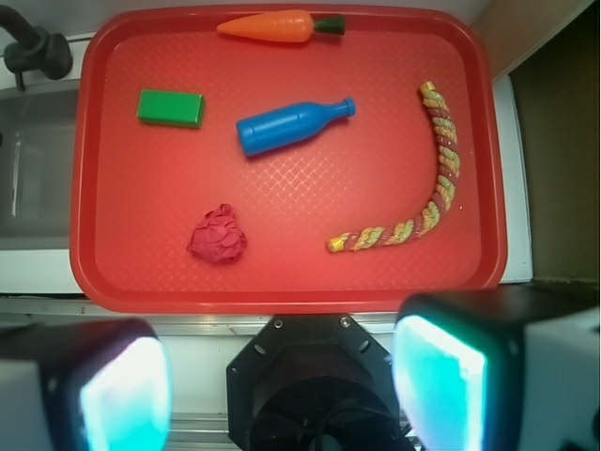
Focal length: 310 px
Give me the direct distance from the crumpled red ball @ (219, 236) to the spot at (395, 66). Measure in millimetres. about 241 millimetres
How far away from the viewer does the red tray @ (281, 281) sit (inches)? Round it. about 11 inches
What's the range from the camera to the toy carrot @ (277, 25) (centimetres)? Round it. about 29 centimetres
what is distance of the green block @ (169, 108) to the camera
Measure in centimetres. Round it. about 28 centimetres
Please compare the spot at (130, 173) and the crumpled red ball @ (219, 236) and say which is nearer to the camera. the crumpled red ball @ (219, 236)
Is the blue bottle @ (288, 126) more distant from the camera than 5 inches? yes
